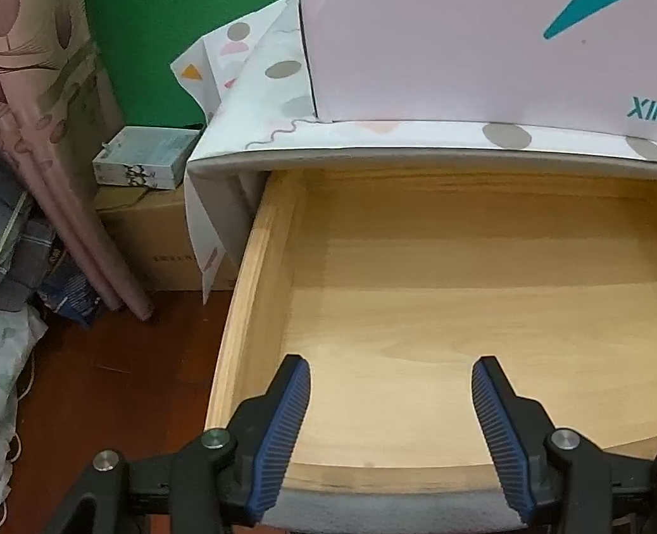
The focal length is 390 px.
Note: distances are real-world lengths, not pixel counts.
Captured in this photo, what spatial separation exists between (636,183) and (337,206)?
0.34 m

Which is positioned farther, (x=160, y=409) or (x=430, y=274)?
(x=160, y=409)

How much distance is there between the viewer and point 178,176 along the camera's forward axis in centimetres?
61.4

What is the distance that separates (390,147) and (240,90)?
148mm

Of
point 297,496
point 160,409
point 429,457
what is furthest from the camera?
point 160,409

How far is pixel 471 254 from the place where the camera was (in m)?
0.33

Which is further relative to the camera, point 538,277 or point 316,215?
point 316,215

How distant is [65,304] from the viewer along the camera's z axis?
70.2 cm

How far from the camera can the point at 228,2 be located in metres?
0.49

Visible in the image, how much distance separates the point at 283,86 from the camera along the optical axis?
0.28 metres

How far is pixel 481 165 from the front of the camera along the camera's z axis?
21.2cm

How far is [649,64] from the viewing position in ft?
0.50

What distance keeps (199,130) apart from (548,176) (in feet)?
1.95

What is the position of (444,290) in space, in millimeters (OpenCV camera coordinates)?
(96, 20, 314)

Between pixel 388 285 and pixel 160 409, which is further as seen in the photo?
pixel 160 409

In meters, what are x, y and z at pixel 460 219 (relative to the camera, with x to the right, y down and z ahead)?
(0.126, -0.045, 0.355)

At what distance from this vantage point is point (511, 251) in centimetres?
32.6

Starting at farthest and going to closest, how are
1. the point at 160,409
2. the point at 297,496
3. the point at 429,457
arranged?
the point at 160,409 → the point at 429,457 → the point at 297,496

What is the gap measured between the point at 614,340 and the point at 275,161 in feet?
0.98

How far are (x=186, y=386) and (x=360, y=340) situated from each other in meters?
0.46

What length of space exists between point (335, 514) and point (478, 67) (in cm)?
23.6

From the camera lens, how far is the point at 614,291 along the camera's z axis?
282 mm

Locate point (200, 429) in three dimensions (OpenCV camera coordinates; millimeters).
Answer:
(-221, 269, 586)
